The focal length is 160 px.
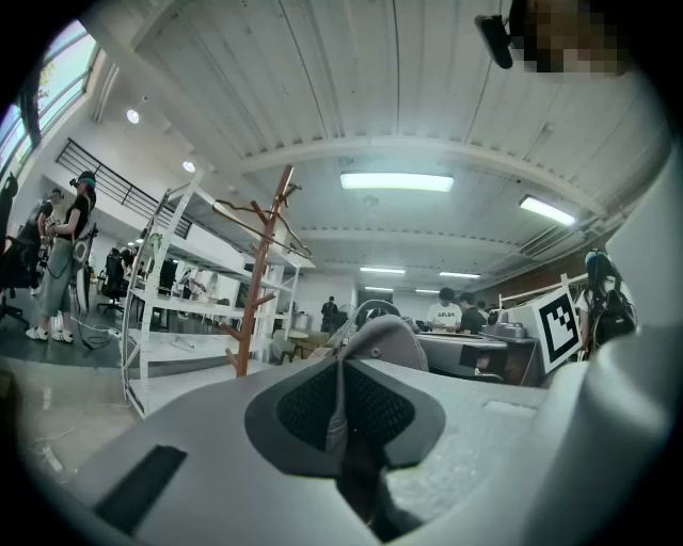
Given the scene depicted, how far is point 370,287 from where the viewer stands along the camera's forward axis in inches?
209.48

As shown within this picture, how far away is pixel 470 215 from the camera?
2261 mm

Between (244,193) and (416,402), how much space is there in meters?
2.794

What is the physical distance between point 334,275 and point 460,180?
432.6 centimetres

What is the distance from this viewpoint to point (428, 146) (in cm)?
124.8

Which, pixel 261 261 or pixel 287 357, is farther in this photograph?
pixel 287 357

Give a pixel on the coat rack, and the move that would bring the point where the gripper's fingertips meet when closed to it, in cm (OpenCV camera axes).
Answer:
(257, 273), offset (-28.0, -5.4, 37.7)

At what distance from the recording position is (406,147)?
1324mm

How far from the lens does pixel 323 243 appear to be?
3.906 metres

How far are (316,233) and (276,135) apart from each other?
216.3 centimetres

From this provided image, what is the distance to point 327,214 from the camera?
293.4 centimetres

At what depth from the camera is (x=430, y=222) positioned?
268.1 centimetres

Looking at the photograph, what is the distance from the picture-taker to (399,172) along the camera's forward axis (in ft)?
4.742

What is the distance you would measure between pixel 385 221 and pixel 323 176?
142.7cm

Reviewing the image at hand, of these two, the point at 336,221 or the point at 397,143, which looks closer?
the point at 397,143

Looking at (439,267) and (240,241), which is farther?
(439,267)

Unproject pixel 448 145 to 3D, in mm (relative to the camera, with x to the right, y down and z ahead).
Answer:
(1093, -1318, 1212)

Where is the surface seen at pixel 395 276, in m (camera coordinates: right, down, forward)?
(1.752, 0.098, 5.145)
